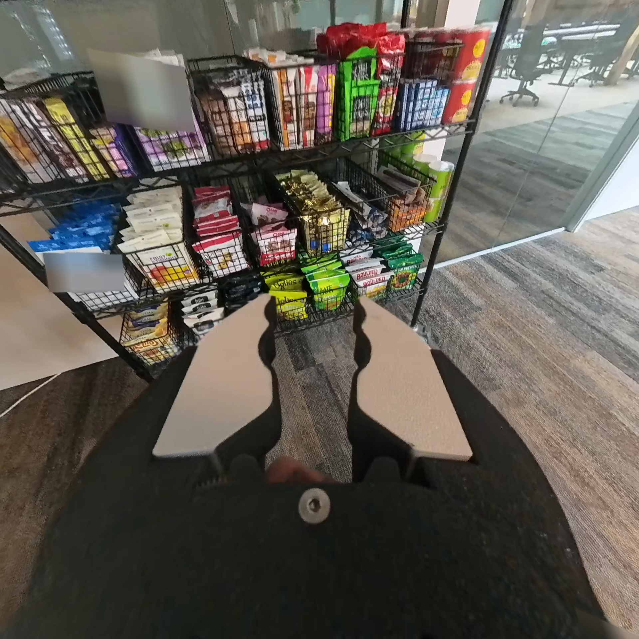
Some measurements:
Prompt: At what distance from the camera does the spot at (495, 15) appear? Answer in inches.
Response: About 38.6 inches.

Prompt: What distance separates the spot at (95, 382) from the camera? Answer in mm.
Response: About 1435 millimetres.

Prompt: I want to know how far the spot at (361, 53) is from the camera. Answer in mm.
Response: About 563 millimetres.

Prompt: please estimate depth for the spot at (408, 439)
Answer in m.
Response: About 0.064 metres.

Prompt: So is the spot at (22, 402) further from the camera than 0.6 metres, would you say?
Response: Yep.

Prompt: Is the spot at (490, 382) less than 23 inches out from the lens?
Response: Nope.

